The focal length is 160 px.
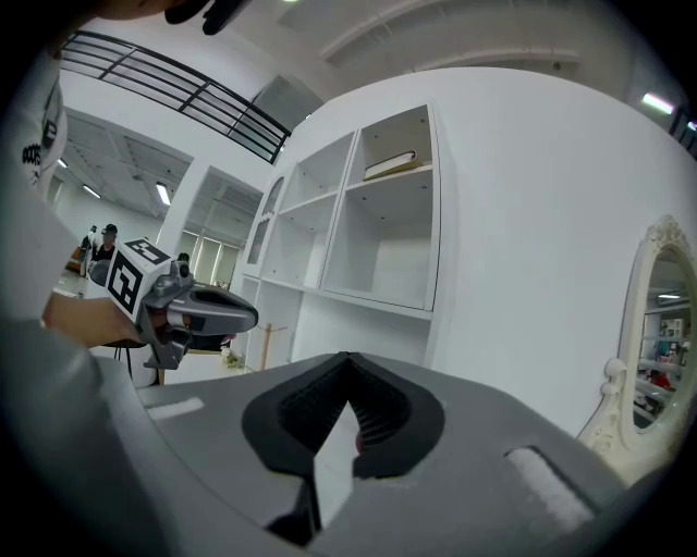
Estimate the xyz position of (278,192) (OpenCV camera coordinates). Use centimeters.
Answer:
(-39.3, -46.3, 81.5)

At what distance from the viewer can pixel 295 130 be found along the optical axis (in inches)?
74.59

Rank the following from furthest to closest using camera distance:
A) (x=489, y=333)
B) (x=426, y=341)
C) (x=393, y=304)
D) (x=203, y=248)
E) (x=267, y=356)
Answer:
(x=203, y=248) → (x=267, y=356) → (x=426, y=341) → (x=489, y=333) → (x=393, y=304)

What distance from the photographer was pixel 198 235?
3.920 m

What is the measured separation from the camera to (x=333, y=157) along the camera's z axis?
2.215ft

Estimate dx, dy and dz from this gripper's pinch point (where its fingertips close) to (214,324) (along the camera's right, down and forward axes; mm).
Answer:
(-151, 5, 50)

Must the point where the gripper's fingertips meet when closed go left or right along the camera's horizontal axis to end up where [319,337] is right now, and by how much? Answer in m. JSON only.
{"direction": "left", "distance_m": 0.131}

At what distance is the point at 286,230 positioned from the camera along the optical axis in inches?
29.87

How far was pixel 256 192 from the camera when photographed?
1.837 m

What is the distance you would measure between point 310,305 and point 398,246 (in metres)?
0.512

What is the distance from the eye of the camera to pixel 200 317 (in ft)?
0.482

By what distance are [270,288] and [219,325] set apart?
0.599m

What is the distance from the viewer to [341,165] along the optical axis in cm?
72.4

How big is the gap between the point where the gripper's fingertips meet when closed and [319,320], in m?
0.685

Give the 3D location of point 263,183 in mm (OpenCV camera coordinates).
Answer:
(-1102, -1178, 1805)

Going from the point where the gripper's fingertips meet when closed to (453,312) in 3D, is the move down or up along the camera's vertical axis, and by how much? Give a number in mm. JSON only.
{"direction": "down", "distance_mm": 58}

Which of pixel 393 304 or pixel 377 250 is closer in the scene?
pixel 393 304

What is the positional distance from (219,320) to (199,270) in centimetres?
633.3

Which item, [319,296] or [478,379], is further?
[319,296]

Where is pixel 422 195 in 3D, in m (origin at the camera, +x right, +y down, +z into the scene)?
(0.198, -0.218, 0.401)

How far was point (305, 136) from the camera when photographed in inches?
59.66

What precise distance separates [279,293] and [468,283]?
77.2 cm

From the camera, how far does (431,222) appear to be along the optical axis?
51.6cm

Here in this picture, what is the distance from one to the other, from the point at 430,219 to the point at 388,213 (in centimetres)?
14.5

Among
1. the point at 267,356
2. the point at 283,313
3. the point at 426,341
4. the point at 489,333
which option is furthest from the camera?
the point at 283,313

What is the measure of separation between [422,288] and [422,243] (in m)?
0.156

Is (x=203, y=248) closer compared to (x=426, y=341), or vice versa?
(x=426, y=341)
